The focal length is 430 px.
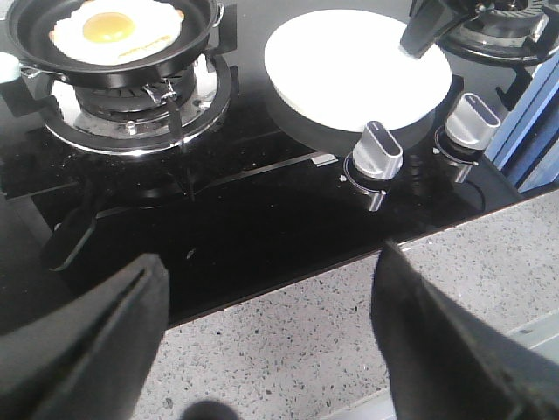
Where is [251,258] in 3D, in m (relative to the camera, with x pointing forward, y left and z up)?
(0.310, 0.021, -0.049)

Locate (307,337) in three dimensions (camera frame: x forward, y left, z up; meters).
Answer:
(0.280, -0.018, -0.096)

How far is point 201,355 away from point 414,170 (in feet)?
0.748

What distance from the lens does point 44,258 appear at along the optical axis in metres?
0.303

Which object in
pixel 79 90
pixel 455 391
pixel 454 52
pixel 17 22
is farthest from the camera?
pixel 454 52

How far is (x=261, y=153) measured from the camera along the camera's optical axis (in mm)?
375

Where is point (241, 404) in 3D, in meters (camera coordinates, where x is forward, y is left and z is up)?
(0.253, 0.023, -0.125)

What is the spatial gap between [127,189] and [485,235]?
283 mm

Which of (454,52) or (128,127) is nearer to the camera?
(128,127)

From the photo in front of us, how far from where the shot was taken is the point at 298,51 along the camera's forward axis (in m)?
0.455

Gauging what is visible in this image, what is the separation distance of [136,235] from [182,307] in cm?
6.8

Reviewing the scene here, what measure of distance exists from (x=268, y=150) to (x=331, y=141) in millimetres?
58

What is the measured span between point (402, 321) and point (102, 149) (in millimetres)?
318

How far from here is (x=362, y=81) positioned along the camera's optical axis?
434 millimetres

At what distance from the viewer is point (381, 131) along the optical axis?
0.343 meters

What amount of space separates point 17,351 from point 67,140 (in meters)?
0.330

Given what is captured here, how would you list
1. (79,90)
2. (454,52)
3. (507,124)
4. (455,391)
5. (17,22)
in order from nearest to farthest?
(455,391)
(17,22)
(79,90)
(507,124)
(454,52)

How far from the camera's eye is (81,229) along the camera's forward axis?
0.318 m

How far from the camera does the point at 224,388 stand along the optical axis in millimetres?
258

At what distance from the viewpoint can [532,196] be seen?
0.358 metres

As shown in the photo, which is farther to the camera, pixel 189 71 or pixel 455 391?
pixel 189 71

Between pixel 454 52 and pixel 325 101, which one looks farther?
pixel 454 52

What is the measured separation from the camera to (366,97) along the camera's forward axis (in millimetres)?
413
